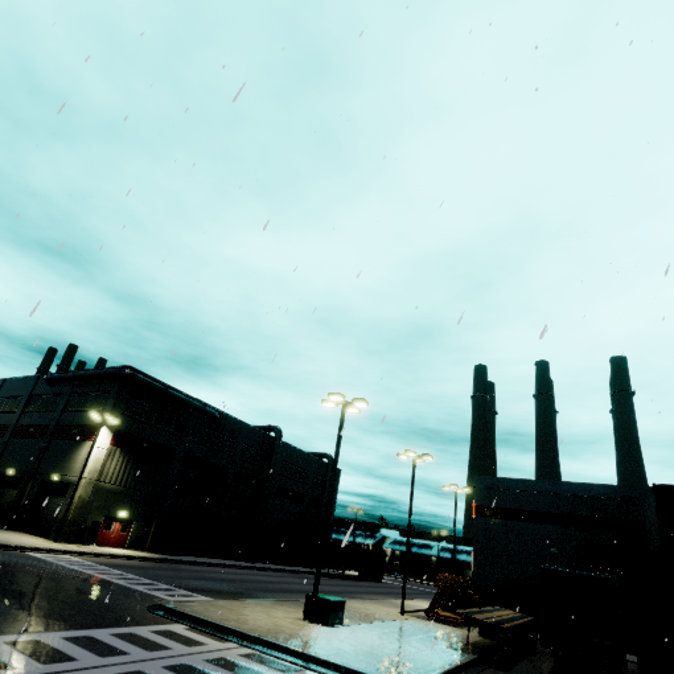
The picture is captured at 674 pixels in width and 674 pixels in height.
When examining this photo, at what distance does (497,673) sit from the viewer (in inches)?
607

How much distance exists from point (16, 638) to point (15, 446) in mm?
39986

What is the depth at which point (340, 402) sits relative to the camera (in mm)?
21488

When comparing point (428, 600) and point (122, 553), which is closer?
point (122, 553)

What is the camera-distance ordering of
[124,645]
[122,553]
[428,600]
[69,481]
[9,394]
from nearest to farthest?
[124,645] → [122,553] → [69,481] → [428,600] → [9,394]

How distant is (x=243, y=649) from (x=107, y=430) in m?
28.2

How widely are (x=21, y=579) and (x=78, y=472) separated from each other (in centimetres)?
1935

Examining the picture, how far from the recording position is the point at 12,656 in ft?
28.3

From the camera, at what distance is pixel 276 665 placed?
11.4 m

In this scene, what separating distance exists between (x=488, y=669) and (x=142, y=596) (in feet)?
48.1

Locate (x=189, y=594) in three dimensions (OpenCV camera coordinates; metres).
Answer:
(-7.47, 13.22, 20.46)

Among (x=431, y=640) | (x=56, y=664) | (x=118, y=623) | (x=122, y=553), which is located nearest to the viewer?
(x=56, y=664)

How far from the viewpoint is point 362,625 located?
740 inches

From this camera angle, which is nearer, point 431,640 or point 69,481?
point 431,640

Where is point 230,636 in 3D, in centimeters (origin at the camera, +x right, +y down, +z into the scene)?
(-354, 1007, 1335)

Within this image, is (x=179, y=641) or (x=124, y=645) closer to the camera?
(x=124, y=645)

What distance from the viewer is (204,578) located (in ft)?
91.1

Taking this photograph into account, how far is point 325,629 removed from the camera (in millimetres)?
16236

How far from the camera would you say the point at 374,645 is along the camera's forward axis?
14948 millimetres

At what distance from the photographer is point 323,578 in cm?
4719

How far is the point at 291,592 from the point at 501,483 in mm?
19527

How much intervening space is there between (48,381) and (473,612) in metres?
42.6

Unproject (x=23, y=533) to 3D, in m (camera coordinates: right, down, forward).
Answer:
(-25.84, 16.47, 33.30)
